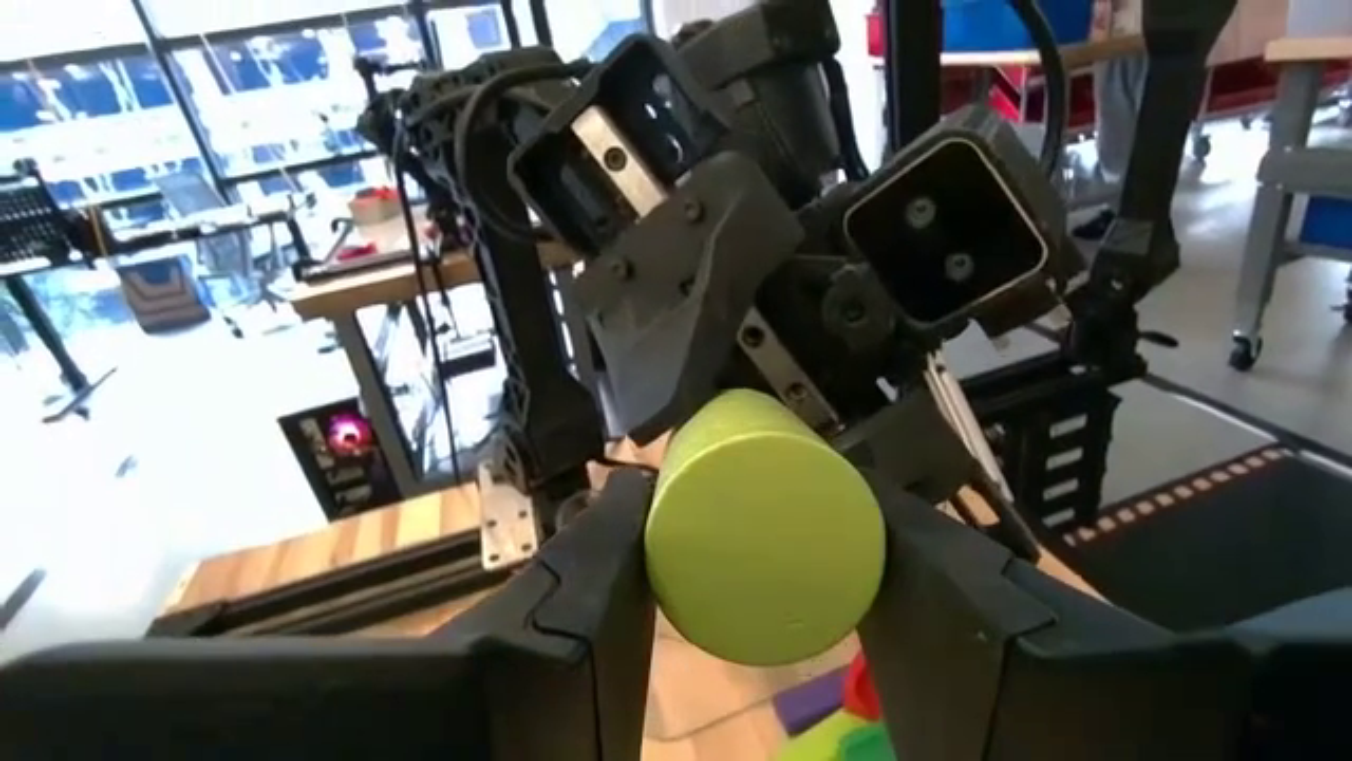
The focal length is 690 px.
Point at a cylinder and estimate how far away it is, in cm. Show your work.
Position in the image: (761, 527)
Edges: (677, 628), (837, 451)
Size in the image = sqrt((837 - 677)^2 + (628 - 451)^2) = 239 px
Real size ≈ 2.9 cm
Depth = focal length * real size / size in the image = 690 * 2.9 / 239 = 8.4 cm
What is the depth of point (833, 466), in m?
0.081
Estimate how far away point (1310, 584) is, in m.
1.353
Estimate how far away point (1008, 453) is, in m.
0.736
